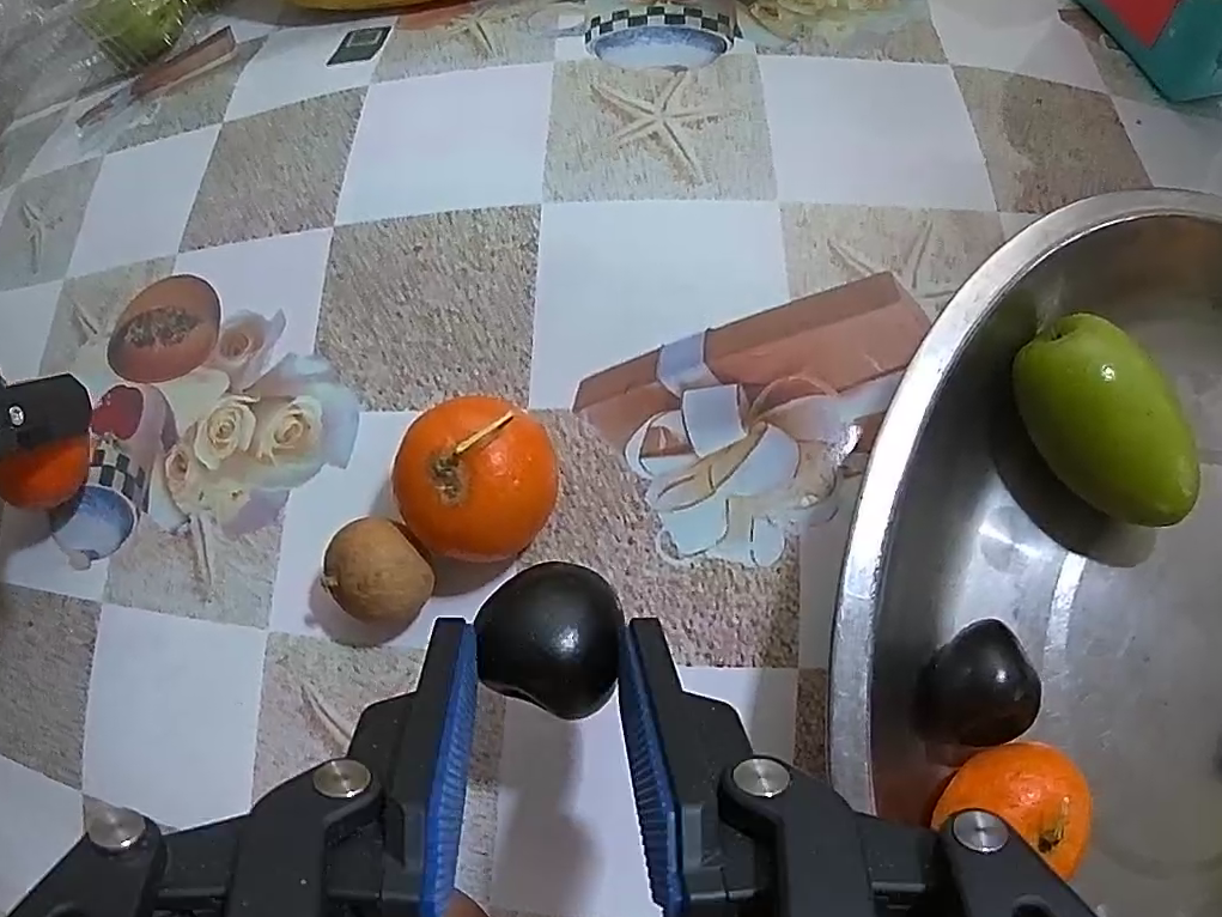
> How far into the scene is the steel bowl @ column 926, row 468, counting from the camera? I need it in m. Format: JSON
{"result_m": 0.135}
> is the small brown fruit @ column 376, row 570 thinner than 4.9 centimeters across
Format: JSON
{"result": true}
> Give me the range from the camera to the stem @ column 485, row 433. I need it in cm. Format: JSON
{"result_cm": 15.1}
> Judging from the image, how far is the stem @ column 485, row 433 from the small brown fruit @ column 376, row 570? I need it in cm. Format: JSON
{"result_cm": 3.9}
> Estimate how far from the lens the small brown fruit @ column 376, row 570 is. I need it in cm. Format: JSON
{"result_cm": 15.8}
